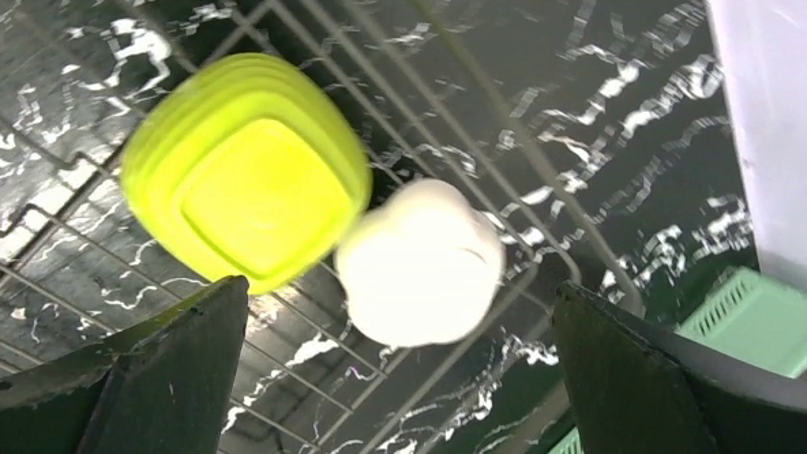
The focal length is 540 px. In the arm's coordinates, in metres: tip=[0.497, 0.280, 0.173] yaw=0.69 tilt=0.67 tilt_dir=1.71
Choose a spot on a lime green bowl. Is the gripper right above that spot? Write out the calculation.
Lime green bowl: pixel (247, 176)
Where the gripper would land: (317, 212)
Gap right in the image ≈ -0.027 m
Gap up in the image ≈ 0.019 m
Image right, in the arm's axes = (cos(yaw), sin(yaw)) = (cos(0.69), sin(0.69)) = (0.771, 0.637)
Image up, in the arm's axes = (-sin(yaw), cos(yaw)) = (-0.637, 0.771)
Move = gap right * image right + gap up * image up = -0.027 * (0.771, 0.637) + 0.019 * (-0.637, 0.771) = (-0.033, -0.003) m
Target = tip + move = (0.497, 0.280) + (-0.033, -0.003) = (0.464, 0.277) m
Distance to move = sqrt((-0.033)^2 + (-0.003)^2) = 0.033 m
Lined up (within 0.02 m)? 0.033 >= 0.02, so no
